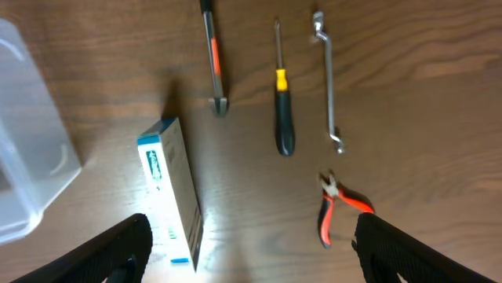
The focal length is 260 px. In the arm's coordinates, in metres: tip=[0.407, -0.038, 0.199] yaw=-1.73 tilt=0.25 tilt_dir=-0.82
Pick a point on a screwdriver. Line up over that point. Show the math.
Screwdriver: at (285, 133)
Spot straight below the gripper: (221, 129)
Error right in the picture ≈ 0.069 m
Error up in the picture ≈ -0.002 m
Picture right, in the arm's axes = (cos(yaw), sin(yaw)) = (cos(-1.73), sin(-1.73)) = (-0.159, -0.987)
Picture up, in the arm's axes = (-sin(yaw), cos(yaw)) = (0.987, -0.159)
Move = error right · picture right + error up · picture up = 0.069 · (-0.159, -0.987) + (-0.002) · (0.987, -0.159) = (-0.013, -0.068) m
Goal = tip + move = (0.407, -0.038) + (-0.013, -0.068) = (0.394, -0.106) m
Length of the move = √((-0.013)² + (-0.068)²) = 0.069 m
Already lined up (within 0.02 m)? 0.069 ≥ 0.02, so no
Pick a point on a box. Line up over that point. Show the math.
Box: at (161, 145)
Spot straight below the gripper: (221, 129)
Error right in the picture ≈ -0.054 m
Error up in the picture ≈ 0.002 m
Picture right, in the arm's axes = (cos(yaw), sin(yaw)) = (cos(-1.73), sin(-1.73)) = (-0.159, -0.987)
Picture up, in the arm's axes = (-sin(yaw), cos(yaw)) = (0.987, -0.159)
Move = error right · picture right + error up · picture up = -0.054 · (-0.159, -0.987) + 0.002 · (0.987, -0.159) = (0.011, 0.053) m
Goal = tip + move = (0.407, -0.038) + (0.011, 0.053) = (0.418, 0.015) m
Length of the move = √(0.011² + 0.053²) = 0.054 m
Already lined up (within 0.02 m)? 0.054 ≥ 0.02, so no
